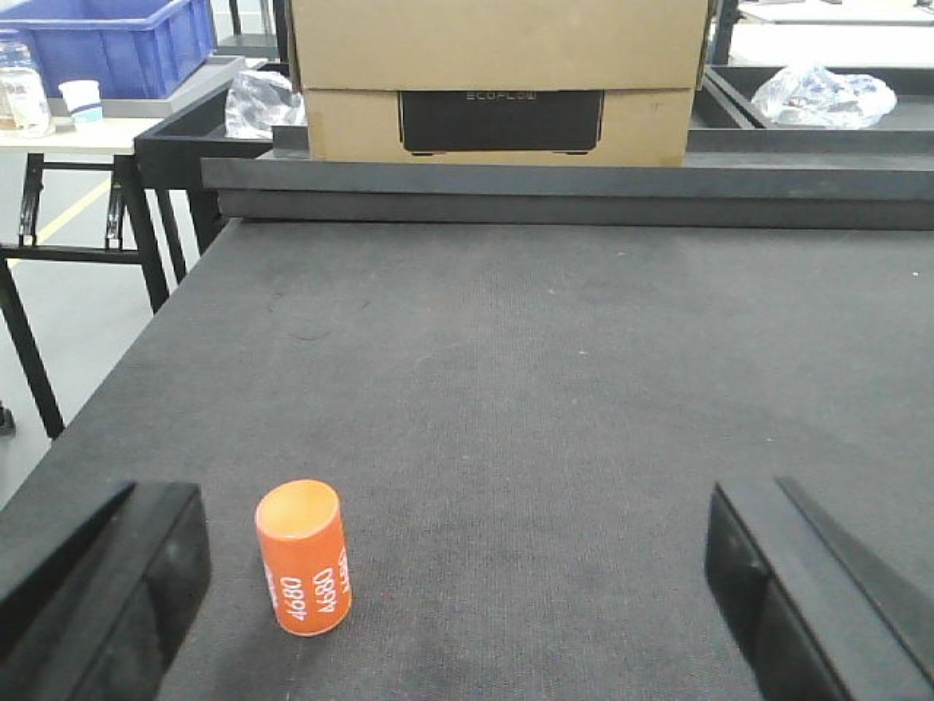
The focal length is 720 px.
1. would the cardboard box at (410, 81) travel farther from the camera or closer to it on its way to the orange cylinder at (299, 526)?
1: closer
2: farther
1
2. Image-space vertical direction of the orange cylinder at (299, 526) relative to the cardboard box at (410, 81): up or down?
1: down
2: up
1
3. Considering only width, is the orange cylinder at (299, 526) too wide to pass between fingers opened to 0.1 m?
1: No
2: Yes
1
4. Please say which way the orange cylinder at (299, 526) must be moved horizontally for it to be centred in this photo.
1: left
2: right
2
